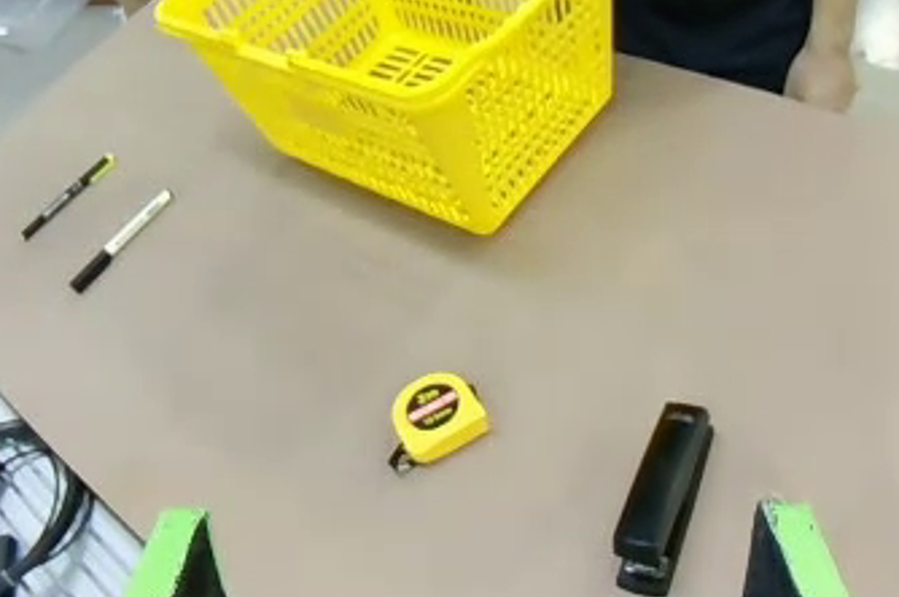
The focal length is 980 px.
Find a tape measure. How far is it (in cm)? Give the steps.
Location: (440, 415)
Endpoints: (397, 436), (479, 395)
Size in the image = sqrt((479 - 397)^2 + (436 - 395)^2) = 92 px
True size ≈ 6.3 cm
Distance = focal length * true size / size in the image = 980 * 6.3 / 92 = 67.1 cm
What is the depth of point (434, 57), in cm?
97.1
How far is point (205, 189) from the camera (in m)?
0.940
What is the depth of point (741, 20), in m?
0.966
